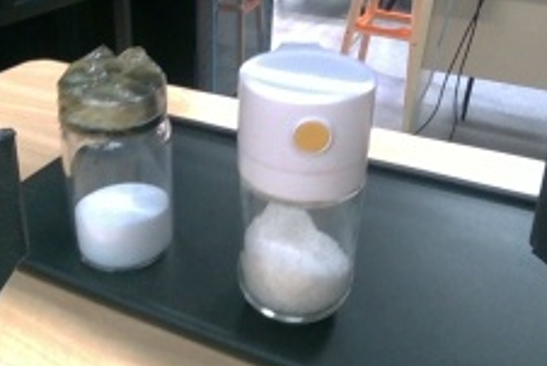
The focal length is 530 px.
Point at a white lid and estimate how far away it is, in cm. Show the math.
Pixel: (303, 185)
Opposite edges: (241, 121), (369, 126)
Size in pixels = √((369 - 241)² + (126 - 121)²) = 128 px
True size ≈ 5.3 cm
Depth = focal length × true size / size in pixels = 530 × 5.3 / 128 = 21.9 cm
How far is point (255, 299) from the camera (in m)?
0.265
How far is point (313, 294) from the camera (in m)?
0.250
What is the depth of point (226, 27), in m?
2.132
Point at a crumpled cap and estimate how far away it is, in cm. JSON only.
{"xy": [114, 98], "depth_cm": 25.5}
